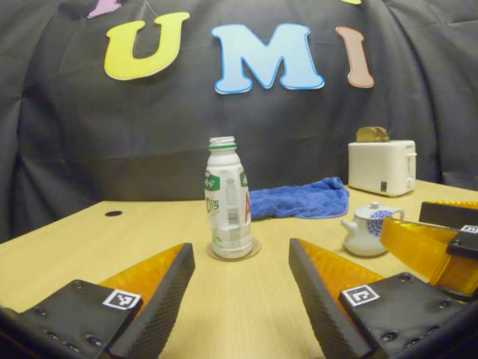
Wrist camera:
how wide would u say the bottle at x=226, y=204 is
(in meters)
0.058 meters

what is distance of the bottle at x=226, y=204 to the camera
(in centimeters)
28.1 centimeters

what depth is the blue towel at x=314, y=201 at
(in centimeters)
49.7 centimeters

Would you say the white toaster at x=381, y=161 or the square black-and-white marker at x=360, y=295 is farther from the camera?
The white toaster

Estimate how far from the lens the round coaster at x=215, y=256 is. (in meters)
0.307 meters

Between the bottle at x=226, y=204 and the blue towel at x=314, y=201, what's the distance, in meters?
0.303 meters

